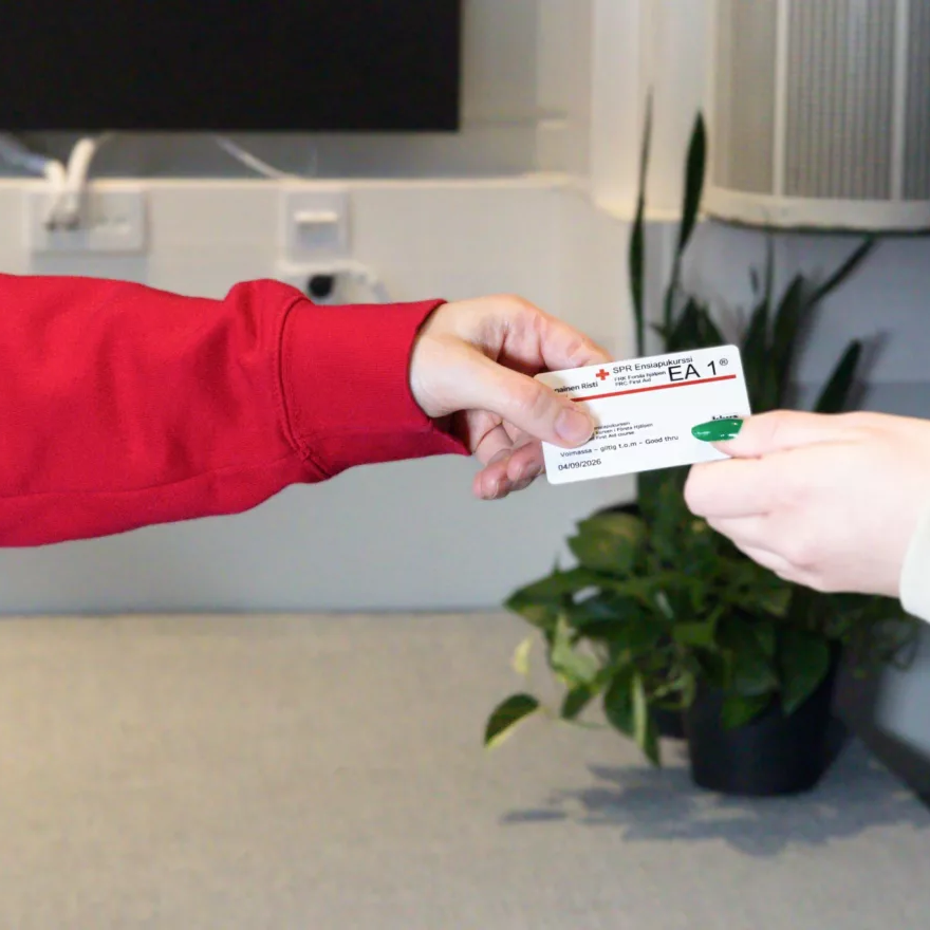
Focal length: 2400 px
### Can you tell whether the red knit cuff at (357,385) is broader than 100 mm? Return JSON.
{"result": false}

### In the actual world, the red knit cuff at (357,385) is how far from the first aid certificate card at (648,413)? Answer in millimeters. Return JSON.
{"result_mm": 140}

